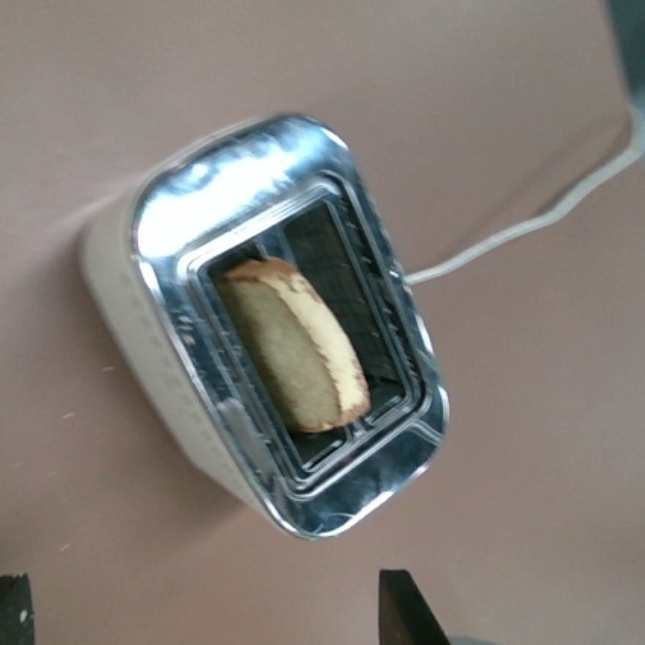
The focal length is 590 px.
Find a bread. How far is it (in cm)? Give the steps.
Pixel: (299, 349)
Edge pixels: (255, 260), (338, 426)
Span in pixels = sqrt((338 - 255)^2 + (426 - 260)^2) = 186 px
Physical span: about 10.4 cm
Distance = focal length * physical span / span in pixels = 590 * 10.4 / 186 = 33.0 cm
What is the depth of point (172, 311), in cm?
31.1
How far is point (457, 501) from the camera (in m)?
0.65
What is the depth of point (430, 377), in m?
0.39
